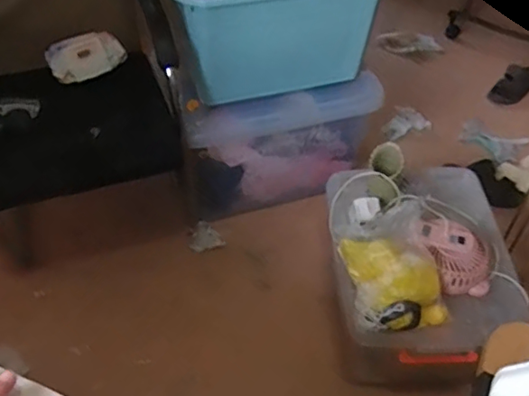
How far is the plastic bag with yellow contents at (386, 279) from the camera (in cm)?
110.5
